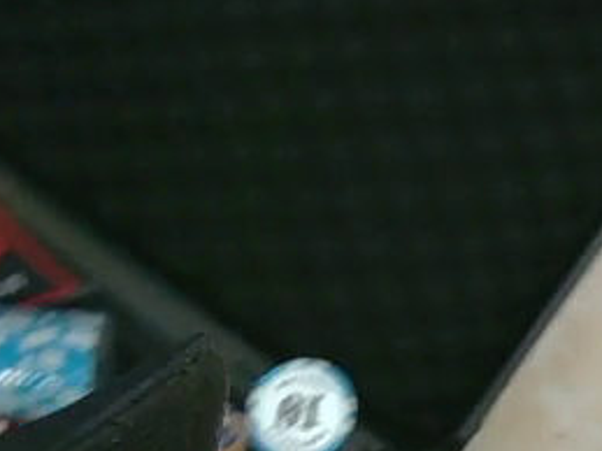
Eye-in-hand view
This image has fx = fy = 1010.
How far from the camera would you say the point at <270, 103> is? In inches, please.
16.6
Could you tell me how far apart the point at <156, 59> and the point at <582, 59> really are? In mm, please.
175
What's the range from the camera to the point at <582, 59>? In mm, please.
369
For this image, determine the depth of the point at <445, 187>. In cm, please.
39.6
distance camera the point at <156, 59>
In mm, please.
436
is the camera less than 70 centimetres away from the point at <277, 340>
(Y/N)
Y
